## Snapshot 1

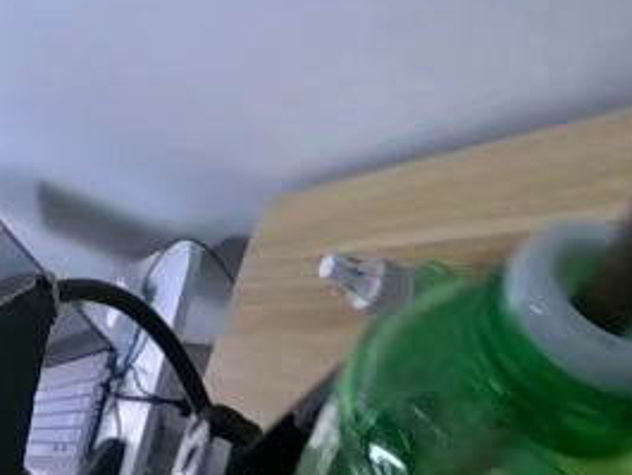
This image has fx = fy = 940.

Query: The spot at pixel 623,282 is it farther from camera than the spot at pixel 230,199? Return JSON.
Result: {"result": false}
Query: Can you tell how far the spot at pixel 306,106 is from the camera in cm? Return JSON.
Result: {"result_cm": 59.3}
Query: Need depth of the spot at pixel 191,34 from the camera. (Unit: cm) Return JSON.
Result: {"result_cm": 53.2}
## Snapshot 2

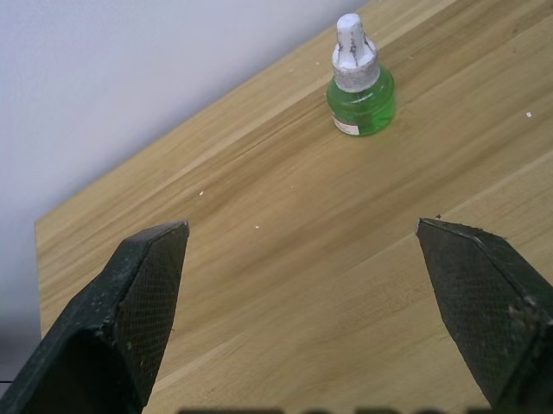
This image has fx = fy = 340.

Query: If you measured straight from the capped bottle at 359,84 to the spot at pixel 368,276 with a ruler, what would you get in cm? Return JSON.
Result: {"result_cm": 11.9}
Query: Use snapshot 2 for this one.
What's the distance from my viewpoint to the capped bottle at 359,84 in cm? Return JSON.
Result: {"result_cm": 21.4}
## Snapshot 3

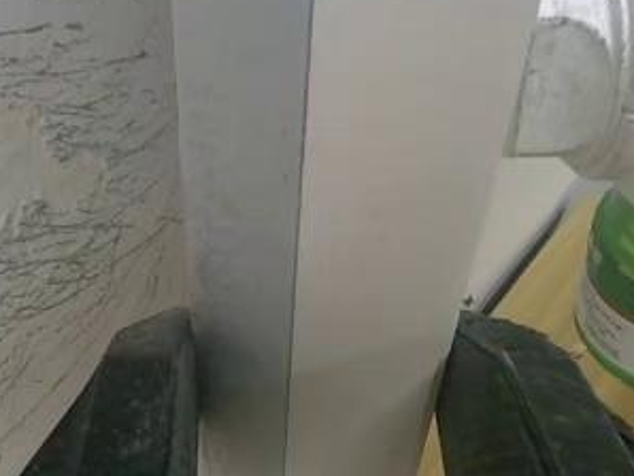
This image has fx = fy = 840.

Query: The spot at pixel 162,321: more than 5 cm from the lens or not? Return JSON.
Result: {"result": true}
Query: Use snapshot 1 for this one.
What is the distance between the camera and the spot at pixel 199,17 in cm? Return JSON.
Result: {"result_cm": 50.7}
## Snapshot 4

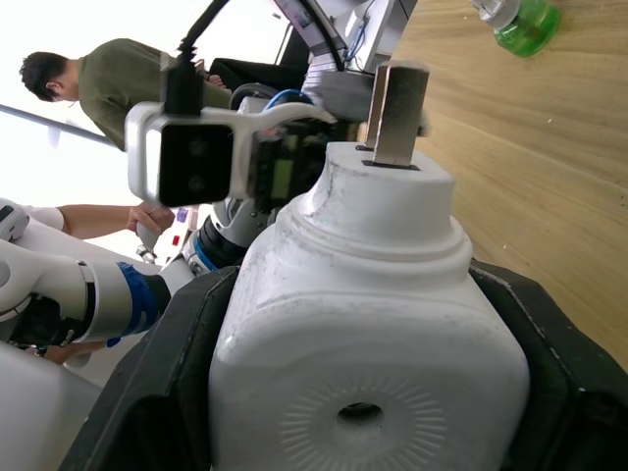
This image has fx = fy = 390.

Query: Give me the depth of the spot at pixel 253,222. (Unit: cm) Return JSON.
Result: {"result_cm": 30.3}
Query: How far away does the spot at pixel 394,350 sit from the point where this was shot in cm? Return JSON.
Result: {"result_cm": 6.1}
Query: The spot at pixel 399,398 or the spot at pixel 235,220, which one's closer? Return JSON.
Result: {"result": "spot at pixel 399,398"}
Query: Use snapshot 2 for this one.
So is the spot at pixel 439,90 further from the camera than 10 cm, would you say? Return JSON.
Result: {"result": true}
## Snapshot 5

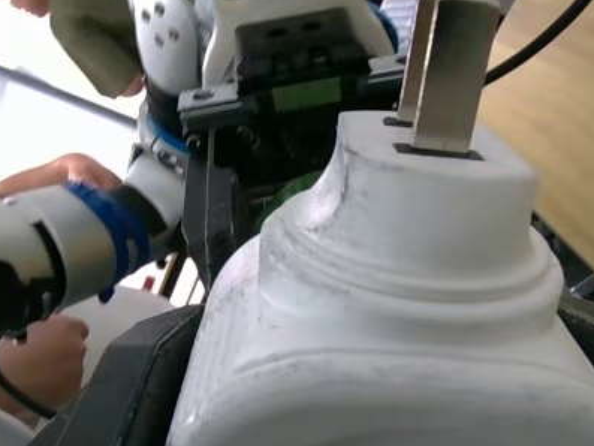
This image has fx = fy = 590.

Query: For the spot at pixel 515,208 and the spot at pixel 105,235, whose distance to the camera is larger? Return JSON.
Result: {"result": "spot at pixel 105,235"}
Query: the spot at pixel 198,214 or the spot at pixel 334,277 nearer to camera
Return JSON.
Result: {"result": "spot at pixel 334,277"}
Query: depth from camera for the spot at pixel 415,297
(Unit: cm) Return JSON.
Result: {"result_cm": 6.1}
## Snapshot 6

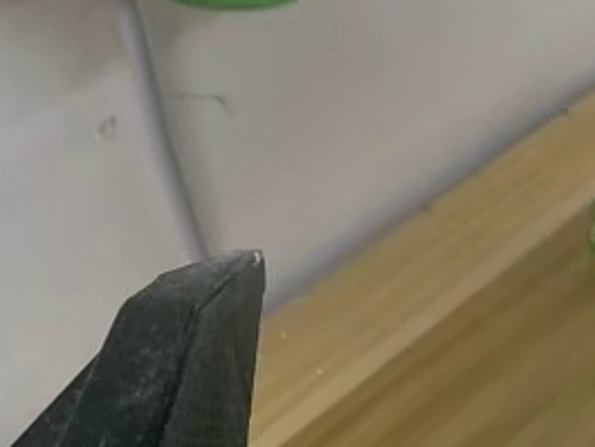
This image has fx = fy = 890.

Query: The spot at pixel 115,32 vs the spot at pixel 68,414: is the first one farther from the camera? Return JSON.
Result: {"result": true}
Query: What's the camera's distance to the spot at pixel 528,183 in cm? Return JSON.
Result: {"result_cm": 41.2}
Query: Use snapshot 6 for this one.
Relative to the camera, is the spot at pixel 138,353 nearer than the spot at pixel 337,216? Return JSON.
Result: {"result": true}
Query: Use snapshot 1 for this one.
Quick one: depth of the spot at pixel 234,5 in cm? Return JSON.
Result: {"result_cm": 48.1}
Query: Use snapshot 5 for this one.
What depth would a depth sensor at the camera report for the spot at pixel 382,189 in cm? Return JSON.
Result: {"result_cm": 6.0}
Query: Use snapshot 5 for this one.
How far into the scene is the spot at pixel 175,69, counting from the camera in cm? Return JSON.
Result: {"result_cm": 26.5}
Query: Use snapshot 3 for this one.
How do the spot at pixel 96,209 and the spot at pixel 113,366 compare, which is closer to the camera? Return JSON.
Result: {"result": "spot at pixel 113,366"}
